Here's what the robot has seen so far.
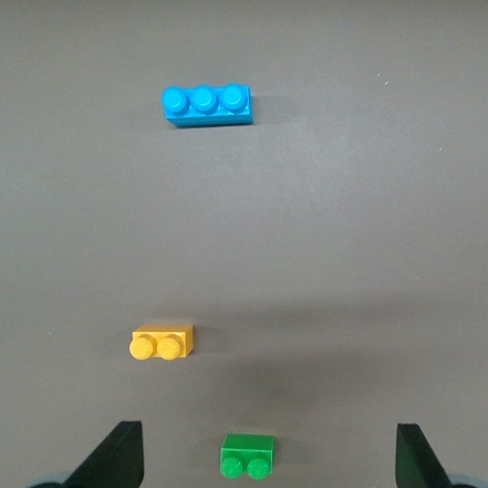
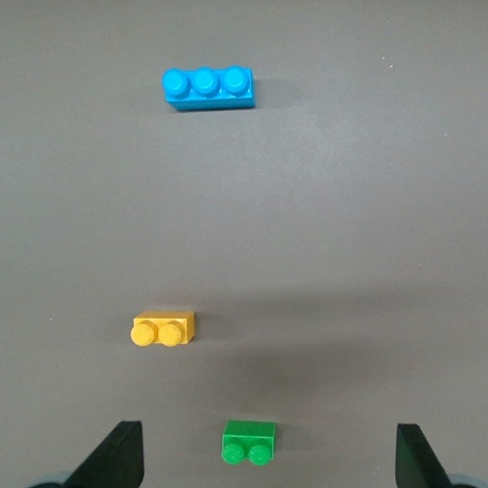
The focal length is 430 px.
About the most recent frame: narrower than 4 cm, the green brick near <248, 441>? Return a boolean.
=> False
